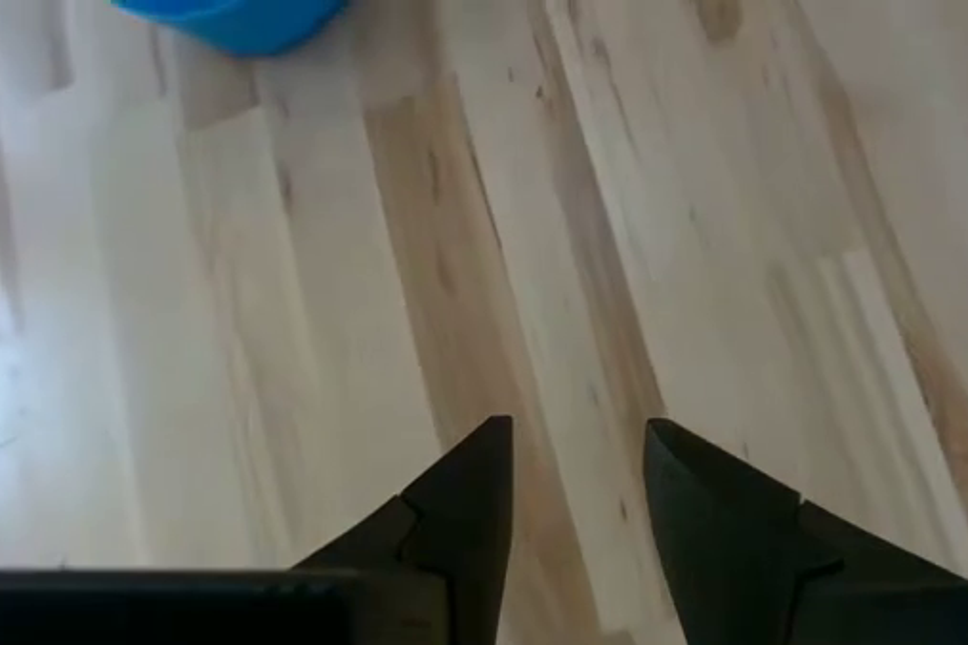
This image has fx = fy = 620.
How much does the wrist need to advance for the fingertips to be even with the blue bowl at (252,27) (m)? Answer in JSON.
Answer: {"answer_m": 0.182}
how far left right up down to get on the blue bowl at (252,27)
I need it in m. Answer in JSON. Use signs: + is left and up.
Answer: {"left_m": 0.123, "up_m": 0.094}
